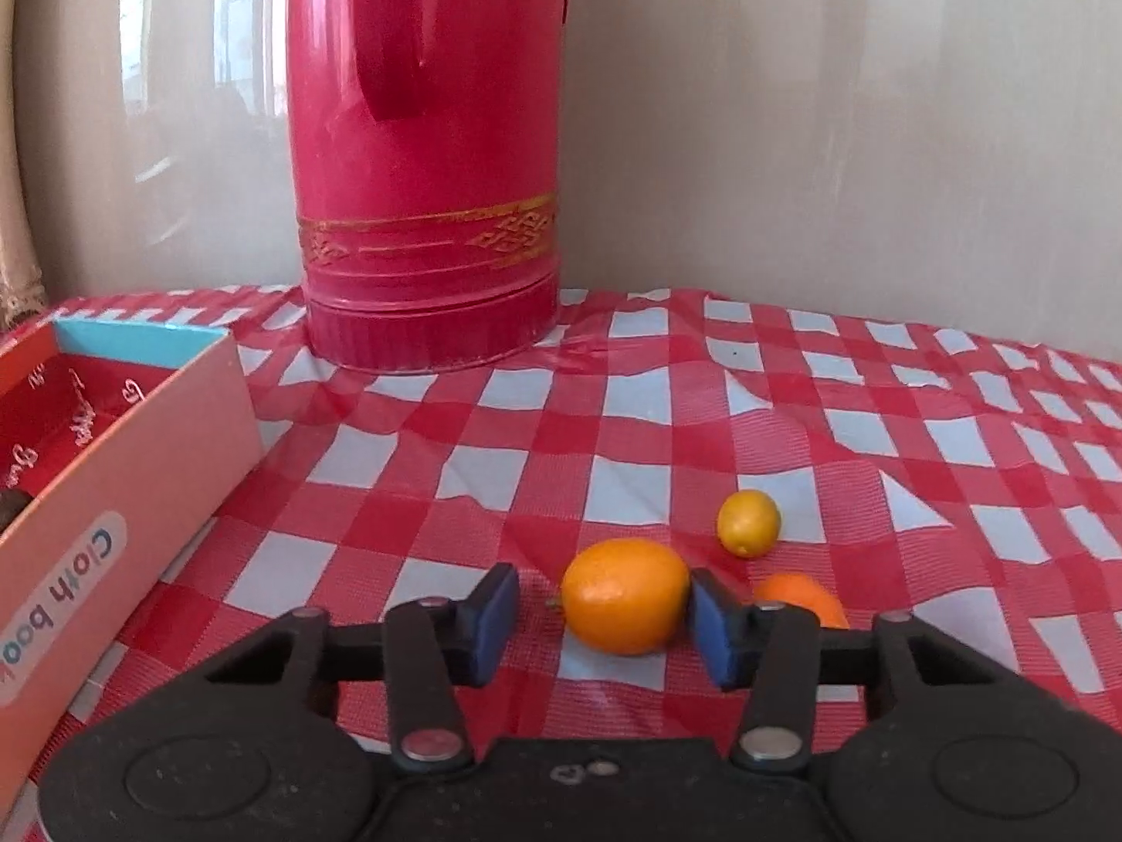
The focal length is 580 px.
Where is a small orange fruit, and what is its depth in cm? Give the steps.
Location: (624, 590)
Endpoints: (625, 538), (625, 655)
Span in the image = 655 - 538 = 117 px
Actual span ≈ 3.1 cm
Depth = focal length × actual span / span in the image = 580 × 3.1 / 117 = 15.4 cm
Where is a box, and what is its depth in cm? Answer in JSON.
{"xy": [126, 423], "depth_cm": 13.4}
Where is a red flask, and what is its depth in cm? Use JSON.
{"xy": [422, 29], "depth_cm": 18.2}
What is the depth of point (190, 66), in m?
0.306
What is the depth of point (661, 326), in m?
0.297
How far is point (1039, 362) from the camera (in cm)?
34.1
